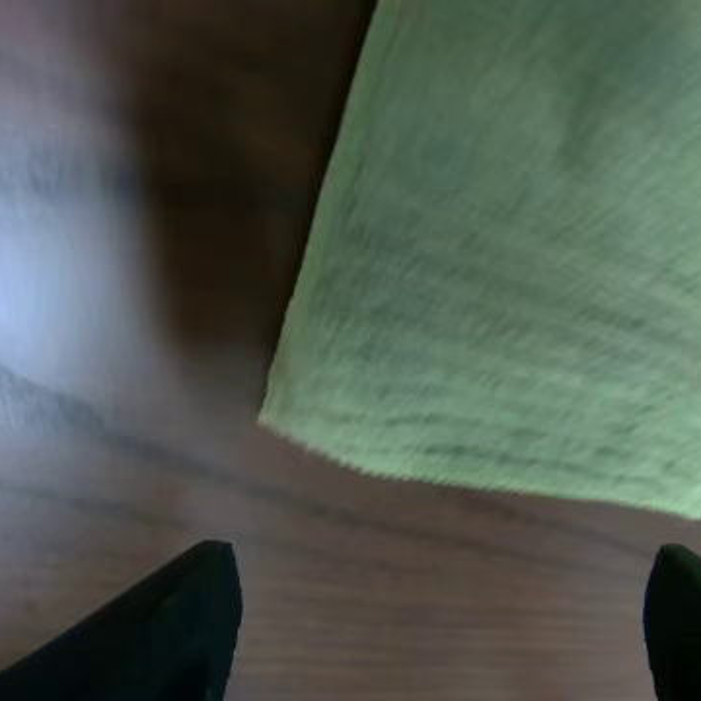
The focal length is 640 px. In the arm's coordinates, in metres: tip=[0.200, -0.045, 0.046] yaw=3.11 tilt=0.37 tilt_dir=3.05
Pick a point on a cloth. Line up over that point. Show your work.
Cloth: pixel (676, 293)
Going straight down, the gripper lands at: (339, 386)
Gap right in the image ~ 0.091 m
Gap up in the image ~ 0.012 m
Image right, in the arm's axes = (cos(yaw), sin(yaw)) = (cos(3.11), sin(3.11)) = (-1.000, 0.032)
Image up, in the arm's axes = (-sin(yaw), cos(yaw)) = (-0.032, -1.000)
Move = gap right * image right + gap up * image up = 0.091 * (-1.000, 0.032) + 0.012 * (-0.032, -1.000) = (-0.091, -0.009) m
New position = tip + move = (0.200, -0.045) + (-0.091, -0.009) = (0.109, -0.054) m
Distance to move = sqrt((-0.091)**2 + (-0.009)**2) = 0.091 m
Already lined up (within 0.02 m)? 0.091 >= 0.02, so no
